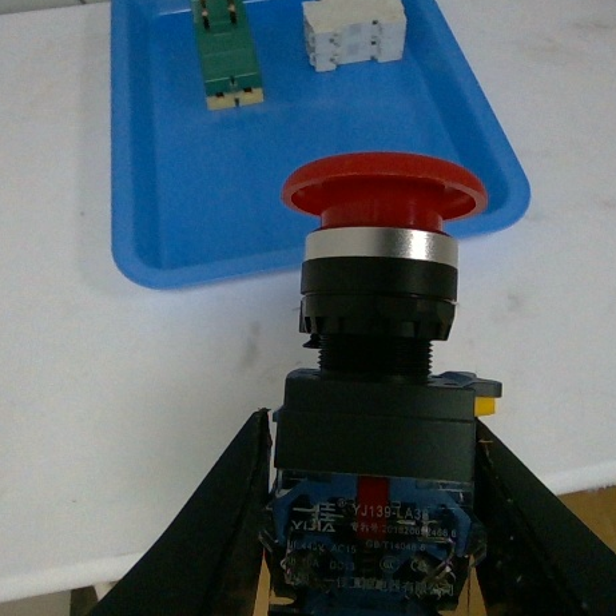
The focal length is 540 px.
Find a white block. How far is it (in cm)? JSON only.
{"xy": [353, 26], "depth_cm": 40.4}
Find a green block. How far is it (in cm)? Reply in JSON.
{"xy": [225, 43], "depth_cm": 40.5}
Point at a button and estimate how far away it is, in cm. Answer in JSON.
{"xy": [377, 350], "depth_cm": 8.5}
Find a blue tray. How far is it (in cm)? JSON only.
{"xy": [150, 175], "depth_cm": 37.0}
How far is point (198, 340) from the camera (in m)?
0.321
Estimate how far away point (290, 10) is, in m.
0.471
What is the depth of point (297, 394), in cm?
8.4
